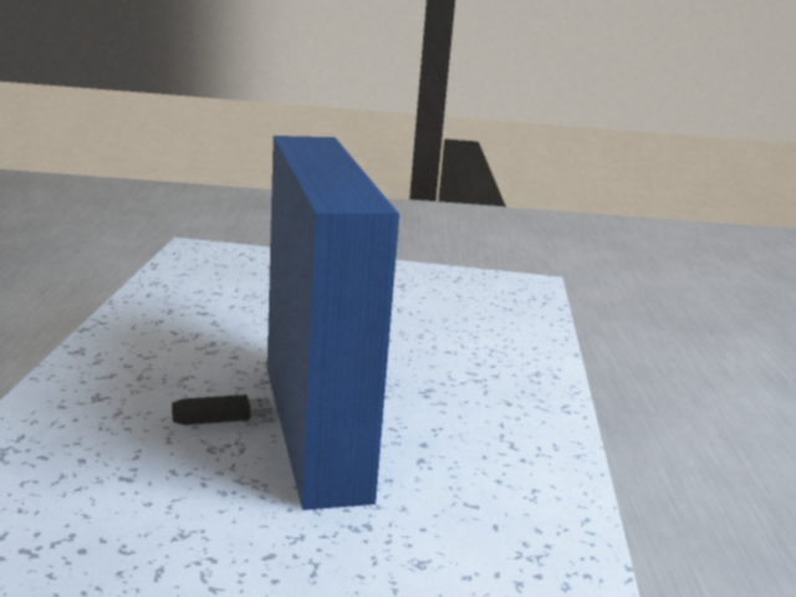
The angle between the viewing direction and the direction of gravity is 68 deg.
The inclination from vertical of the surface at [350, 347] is 0 deg.
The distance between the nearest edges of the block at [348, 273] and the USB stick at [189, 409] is 0.4 cm.
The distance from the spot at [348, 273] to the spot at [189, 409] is 15.4 cm.
